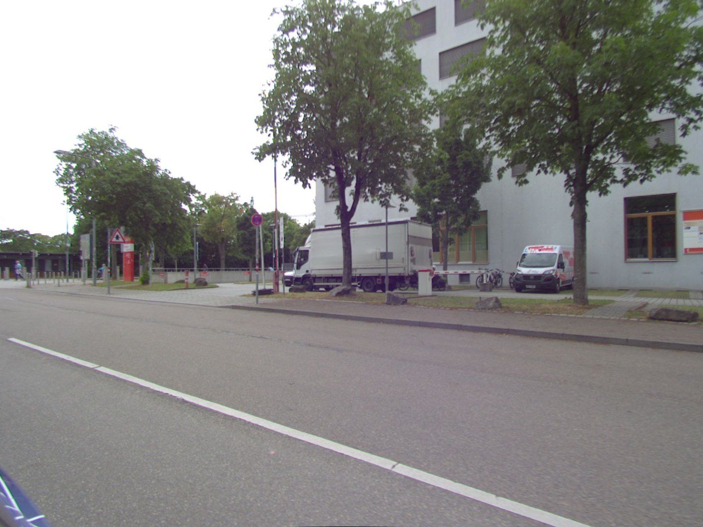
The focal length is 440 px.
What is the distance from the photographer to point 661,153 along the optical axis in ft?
37.6

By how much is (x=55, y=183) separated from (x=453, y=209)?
26746mm

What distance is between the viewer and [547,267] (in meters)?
21.7

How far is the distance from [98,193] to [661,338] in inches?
1067

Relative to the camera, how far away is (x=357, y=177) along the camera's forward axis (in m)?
16.9

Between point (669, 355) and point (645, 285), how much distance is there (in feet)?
65.9

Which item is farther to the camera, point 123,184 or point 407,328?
point 123,184

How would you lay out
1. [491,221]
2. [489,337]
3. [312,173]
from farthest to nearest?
[491,221], [312,173], [489,337]

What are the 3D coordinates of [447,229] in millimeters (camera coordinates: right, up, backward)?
(6686, 2310, -30732)

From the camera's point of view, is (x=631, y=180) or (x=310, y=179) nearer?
(x=631, y=180)

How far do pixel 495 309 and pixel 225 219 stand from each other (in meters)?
50.6

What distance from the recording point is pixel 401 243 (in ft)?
68.7

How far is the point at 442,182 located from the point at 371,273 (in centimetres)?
758

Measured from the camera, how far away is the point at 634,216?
78.6ft

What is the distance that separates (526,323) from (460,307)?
3.04m

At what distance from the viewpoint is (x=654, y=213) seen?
76.9 feet

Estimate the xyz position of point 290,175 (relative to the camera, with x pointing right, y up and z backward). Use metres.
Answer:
(-2.60, 3.68, -18.72)

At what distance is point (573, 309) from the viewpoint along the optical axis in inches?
433

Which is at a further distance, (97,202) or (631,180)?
(97,202)

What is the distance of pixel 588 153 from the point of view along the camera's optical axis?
11700 millimetres

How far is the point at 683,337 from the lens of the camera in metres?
7.34

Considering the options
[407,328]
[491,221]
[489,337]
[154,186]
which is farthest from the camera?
[491,221]

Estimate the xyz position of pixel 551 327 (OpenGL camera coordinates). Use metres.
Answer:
(3.95, -1.24, -8.69)
